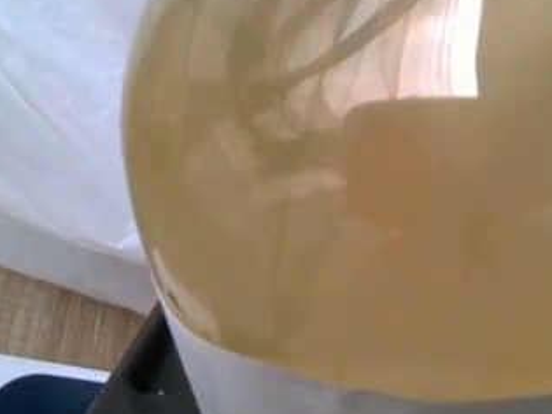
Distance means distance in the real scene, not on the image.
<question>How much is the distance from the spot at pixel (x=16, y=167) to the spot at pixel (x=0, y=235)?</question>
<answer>around 31 millimeters</answer>
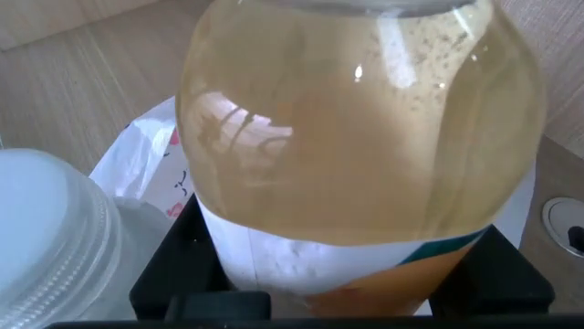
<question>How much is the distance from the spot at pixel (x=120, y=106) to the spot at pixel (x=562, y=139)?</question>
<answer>around 436 millimeters</answer>
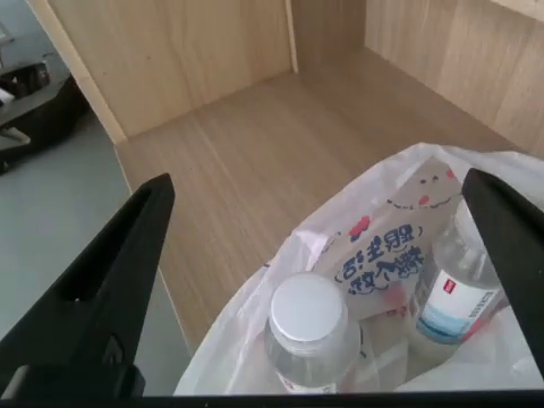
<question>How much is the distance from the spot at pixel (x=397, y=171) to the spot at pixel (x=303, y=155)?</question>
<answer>around 203 millimeters</answer>
